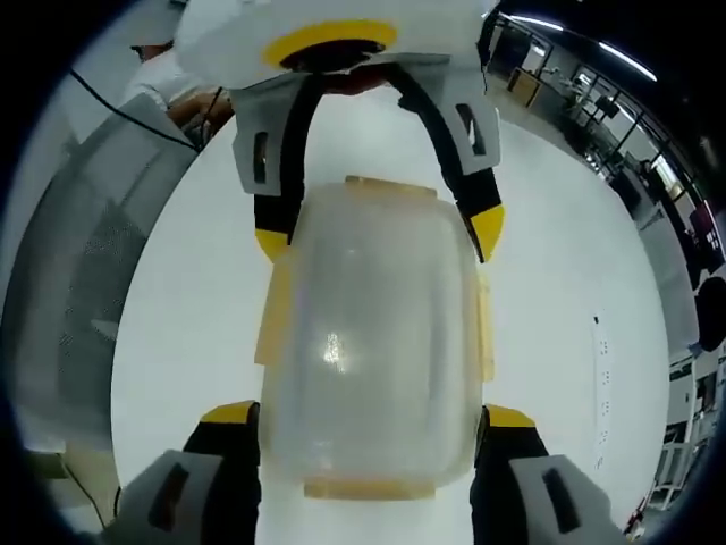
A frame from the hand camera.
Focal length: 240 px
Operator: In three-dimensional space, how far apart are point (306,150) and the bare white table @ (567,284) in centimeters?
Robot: It comes to 38.0 cm.
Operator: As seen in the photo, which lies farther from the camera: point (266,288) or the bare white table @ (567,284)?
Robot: The bare white table @ (567,284) sits farther back.
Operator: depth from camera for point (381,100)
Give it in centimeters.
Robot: That's 35.1 cm.
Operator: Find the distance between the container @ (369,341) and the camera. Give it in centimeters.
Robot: I'd estimate 16.0 cm.
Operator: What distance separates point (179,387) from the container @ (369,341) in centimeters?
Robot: Somewhere around 17.1 cm.
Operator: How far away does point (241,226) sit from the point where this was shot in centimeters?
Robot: Depth: 21.3 cm.
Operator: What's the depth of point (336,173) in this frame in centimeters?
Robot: 25.1 cm, roughly.
